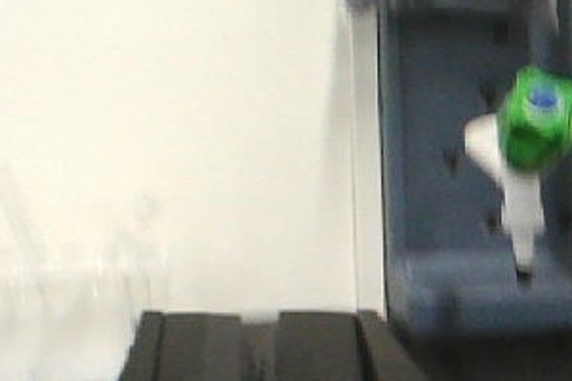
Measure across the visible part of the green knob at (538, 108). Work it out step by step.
Physical span ≈ 5.4 cm
Edges: (528, 170), (544, 74)
Apparent span = √((544 - 528)² + (170 - 74)²) = 97 px
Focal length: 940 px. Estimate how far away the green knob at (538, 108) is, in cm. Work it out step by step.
Distance from the camera = focal length · physical span / apparent span = 940 · 5.4 / 97 = 52.3 cm
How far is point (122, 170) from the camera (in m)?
0.867
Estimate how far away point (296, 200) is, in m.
0.876
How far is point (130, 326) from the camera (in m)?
0.767
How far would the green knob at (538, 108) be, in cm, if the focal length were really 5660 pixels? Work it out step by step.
Distance from the camera = focal length · physical span / apparent span = 5660 · 5.4 / 97 = 315.1 cm
